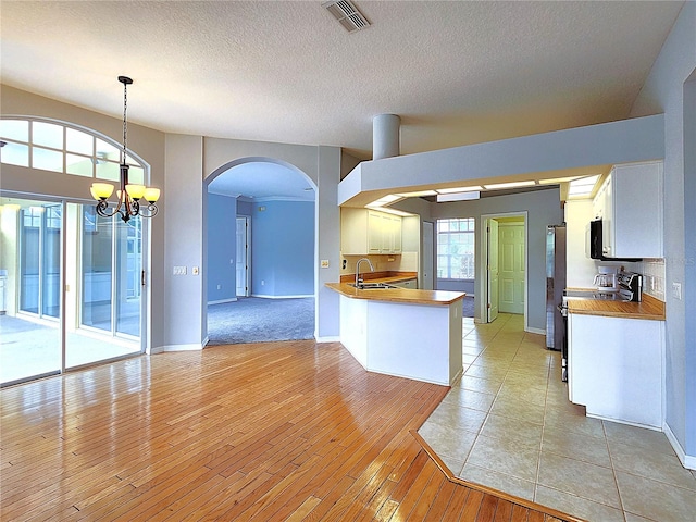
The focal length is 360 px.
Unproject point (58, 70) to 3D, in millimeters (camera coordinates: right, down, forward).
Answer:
(-2576, -1697, 3166)

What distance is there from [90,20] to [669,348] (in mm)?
4679

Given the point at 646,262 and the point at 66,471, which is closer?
the point at 66,471

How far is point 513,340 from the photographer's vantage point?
18.3 feet

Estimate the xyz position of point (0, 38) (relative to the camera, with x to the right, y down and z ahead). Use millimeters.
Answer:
(-2626, -1681, 2691)

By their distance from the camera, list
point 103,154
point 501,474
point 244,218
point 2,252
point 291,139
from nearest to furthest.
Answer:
point 501,474 < point 2,252 < point 103,154 < point 291,139 < point 244,218

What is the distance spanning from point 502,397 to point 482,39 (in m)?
3.06

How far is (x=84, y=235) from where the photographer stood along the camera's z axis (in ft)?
14.3

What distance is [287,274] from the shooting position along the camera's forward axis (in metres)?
10.6

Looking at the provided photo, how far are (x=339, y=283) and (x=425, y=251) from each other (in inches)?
121

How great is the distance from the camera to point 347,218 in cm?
577

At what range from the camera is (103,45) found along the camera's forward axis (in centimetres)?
276

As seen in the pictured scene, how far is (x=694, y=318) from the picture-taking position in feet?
7.27

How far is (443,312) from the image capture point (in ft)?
12.3

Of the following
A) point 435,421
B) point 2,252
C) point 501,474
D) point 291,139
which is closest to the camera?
point 501,474

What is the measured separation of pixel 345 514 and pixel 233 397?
189cm

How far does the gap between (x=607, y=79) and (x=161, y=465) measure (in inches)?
186

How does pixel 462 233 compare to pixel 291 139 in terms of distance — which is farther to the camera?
pixel 462 233

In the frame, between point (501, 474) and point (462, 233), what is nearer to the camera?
point (501, 474)

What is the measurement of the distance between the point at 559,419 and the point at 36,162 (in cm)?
560

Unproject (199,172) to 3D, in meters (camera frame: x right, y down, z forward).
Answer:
(-2.08, -1.24, 4.98)

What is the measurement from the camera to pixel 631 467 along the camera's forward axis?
2221mm

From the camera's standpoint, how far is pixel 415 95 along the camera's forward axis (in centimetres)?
363
